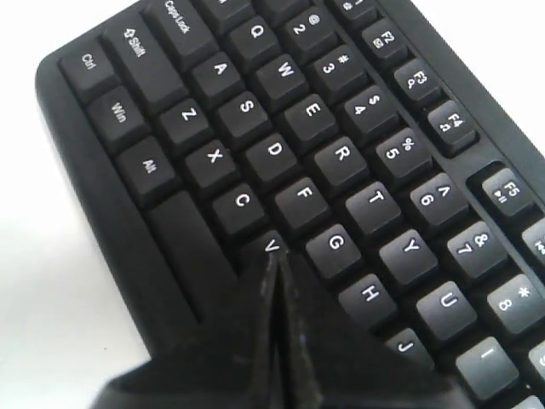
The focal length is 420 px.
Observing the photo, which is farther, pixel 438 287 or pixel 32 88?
pixel 32 88

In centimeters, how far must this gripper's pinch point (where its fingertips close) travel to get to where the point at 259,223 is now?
3.1

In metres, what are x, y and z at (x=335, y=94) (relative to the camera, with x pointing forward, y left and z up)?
(0.149, -0.022, 0.033)

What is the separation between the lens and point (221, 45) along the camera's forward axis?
0.159 m

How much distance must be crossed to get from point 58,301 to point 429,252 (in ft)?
0.438

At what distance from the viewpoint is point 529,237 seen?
5.22 inches

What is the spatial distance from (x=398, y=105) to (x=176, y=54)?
0.273 ft

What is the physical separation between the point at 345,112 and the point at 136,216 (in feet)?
0.268

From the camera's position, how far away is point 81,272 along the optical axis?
0.524ft

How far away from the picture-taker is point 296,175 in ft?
0.476

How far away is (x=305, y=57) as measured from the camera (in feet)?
0.504

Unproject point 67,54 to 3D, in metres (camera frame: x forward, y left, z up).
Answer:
(0.164, 0.079, 0.051)

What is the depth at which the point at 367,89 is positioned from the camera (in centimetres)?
14.8

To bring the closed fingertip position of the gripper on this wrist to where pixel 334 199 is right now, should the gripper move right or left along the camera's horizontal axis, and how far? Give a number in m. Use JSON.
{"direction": "right", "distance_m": 0.020}

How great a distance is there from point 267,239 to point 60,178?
0.090 m

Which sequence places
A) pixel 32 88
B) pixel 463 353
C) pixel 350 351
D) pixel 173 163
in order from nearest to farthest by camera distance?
pixel 350 351, pixel 463 353, pixel 173 163, pixel 32 88

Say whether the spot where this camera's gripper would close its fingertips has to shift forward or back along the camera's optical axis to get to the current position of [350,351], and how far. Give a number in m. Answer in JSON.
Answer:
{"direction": "back", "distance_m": 0.053}

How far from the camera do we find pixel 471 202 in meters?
0.140

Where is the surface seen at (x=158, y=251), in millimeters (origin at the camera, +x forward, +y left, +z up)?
(144, 39, -22)

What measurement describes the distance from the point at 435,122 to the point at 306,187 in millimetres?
49

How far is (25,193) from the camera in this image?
0.168m

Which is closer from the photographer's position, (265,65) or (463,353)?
(463,353)

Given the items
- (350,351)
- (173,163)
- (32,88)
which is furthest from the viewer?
(32,88)

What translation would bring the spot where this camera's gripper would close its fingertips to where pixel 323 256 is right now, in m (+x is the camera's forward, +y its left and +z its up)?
(0.016, -0.015, 0.011)

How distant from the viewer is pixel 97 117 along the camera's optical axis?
0.512 feet

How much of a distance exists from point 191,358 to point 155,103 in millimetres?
110
